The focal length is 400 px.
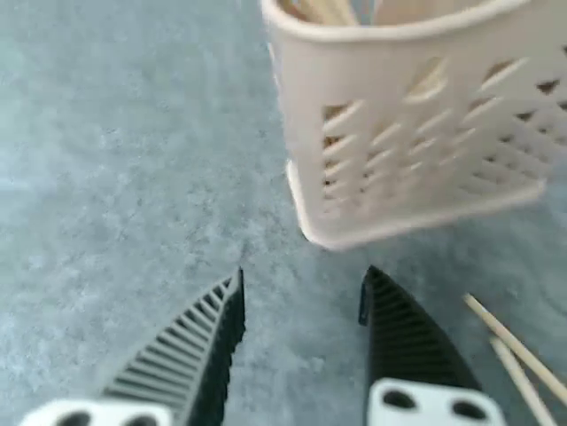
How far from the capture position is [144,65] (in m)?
0.297

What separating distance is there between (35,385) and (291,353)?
144 mm

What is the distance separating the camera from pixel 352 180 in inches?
6.40

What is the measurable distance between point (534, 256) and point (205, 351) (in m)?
0.194

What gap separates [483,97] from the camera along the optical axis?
0.125 metres

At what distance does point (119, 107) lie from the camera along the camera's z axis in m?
0.285

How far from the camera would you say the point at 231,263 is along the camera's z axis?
0.760ft

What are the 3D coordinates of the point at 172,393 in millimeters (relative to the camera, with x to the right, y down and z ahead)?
(-22, 35, 79)

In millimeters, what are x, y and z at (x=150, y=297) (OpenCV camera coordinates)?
(-76, 48, 231)

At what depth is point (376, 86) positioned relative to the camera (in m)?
0.110

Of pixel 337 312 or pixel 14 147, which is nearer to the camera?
pixel 337 312

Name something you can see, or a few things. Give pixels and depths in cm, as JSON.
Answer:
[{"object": "basket", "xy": [417, 115], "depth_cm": 12.7}]

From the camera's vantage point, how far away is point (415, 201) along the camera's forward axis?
20.0 cm

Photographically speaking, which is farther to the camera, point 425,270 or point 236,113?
point 236,113

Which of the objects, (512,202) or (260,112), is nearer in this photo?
(512,202)

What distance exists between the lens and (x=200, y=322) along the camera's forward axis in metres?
0.101

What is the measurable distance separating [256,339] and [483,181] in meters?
0.139

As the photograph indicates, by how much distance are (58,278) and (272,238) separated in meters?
0.132
